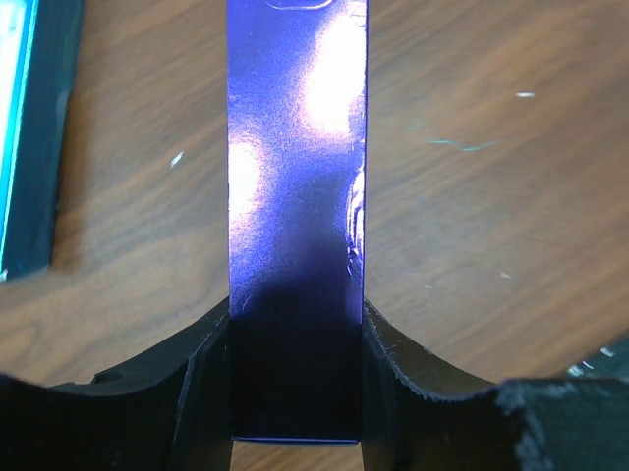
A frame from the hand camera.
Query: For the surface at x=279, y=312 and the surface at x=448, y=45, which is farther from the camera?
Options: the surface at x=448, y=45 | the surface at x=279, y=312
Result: the surface at x=448, y=45
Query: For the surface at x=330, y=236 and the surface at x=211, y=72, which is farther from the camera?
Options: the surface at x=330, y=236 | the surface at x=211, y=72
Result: the surface at x=211, y=72
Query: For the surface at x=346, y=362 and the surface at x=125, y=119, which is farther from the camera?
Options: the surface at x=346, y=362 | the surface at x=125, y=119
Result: the surface at x=125, y=119
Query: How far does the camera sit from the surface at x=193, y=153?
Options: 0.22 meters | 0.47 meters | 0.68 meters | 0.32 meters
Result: 0.22 meters
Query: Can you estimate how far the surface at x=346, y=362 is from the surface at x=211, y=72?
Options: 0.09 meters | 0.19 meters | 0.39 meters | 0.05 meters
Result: 0.19 meters
